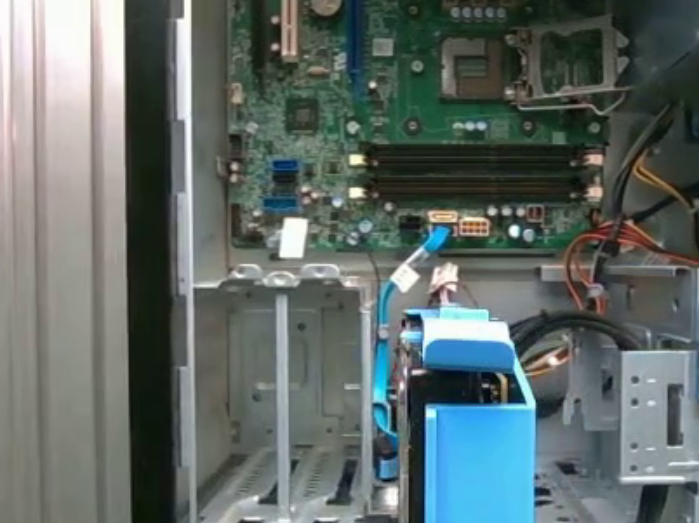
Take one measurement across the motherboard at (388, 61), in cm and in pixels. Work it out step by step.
Physical size ≈ 24.7 cm
Edge pixels: (230, 58), (621, 66)
Size in the image = √((621 − 230)² + (66 − 58)²) = 391 px
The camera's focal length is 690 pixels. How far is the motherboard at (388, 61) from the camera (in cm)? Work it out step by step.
Distance from the camera = focal length × physical size / size in the image = 690 × 24.7 / 391 = 43.6 cm
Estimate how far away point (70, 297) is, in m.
0.468
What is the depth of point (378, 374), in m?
0.388
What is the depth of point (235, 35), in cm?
44.3
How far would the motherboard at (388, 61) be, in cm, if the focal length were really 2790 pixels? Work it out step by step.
Distance from the camera = focal length × physical size / size in the image = 2790 × 24.7 / 391 = 176.2 cm
